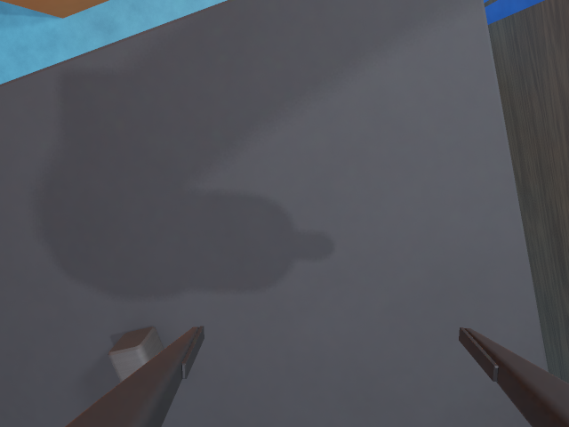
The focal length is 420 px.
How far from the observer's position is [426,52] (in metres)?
0.237

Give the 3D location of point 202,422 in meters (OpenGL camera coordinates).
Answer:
(-0.063, -0.159, -0.323)

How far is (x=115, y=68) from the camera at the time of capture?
0.843ft

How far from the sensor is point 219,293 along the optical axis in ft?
0.956

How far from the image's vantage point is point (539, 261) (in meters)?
0.909

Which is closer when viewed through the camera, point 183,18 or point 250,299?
point 183,18

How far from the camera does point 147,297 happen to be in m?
0.298

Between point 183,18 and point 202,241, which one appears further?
point 202,241

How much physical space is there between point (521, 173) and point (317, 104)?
785 mm

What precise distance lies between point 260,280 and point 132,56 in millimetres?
162

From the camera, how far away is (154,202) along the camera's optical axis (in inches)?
10.94

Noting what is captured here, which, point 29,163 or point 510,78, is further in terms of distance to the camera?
point 510,78

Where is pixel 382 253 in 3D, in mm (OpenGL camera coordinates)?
(63, -26, -272)

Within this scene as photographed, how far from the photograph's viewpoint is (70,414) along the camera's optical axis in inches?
13.15

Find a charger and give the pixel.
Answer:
(134, 350)

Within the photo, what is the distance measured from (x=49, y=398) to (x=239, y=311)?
0.176 meters

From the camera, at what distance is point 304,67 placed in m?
0.246
